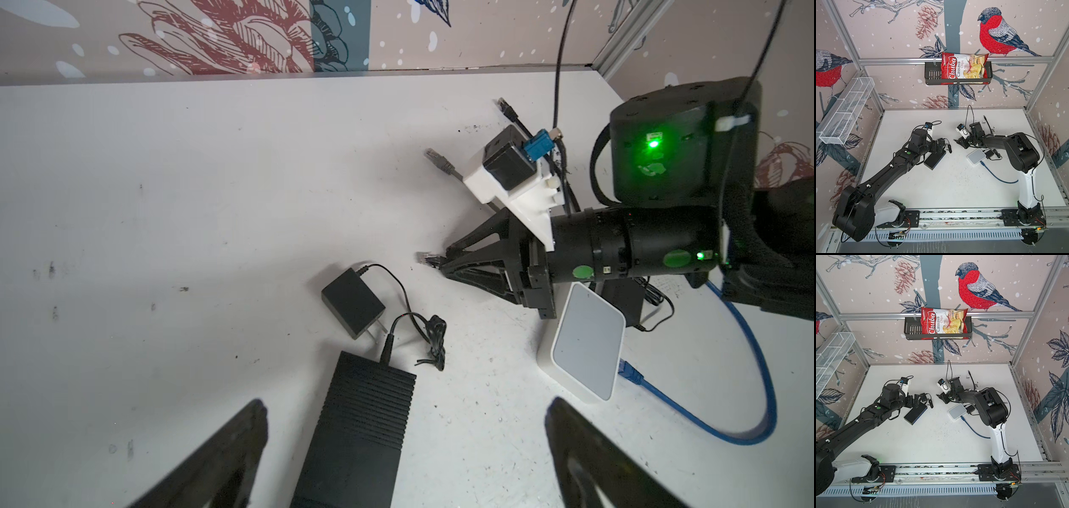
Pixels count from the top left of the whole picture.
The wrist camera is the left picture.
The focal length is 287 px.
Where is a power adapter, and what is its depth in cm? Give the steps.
Position in the image: (352, 304)
Endpoints: (334, 280), (371, 325)
Apparent size = √((371 - 334)² + (325 - 280)²) = 58 px
Actual size ≈ 5.0 cm
Distance = focal length · actual size / apparent size = 287 · 5.0 / 58 = 24.7 cm
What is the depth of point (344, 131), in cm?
37.4
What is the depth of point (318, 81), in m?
0.403
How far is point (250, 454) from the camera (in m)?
0.085
